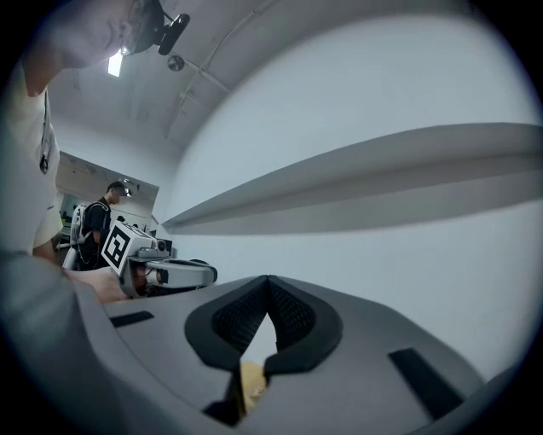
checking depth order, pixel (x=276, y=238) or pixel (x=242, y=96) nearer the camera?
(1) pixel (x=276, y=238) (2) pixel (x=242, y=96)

1

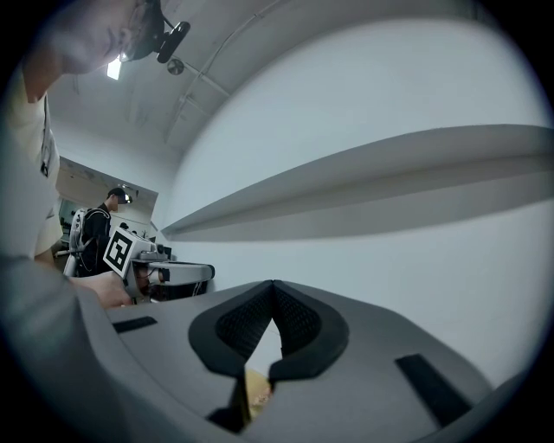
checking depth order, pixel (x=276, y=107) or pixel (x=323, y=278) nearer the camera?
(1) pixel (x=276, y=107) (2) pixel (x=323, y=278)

2

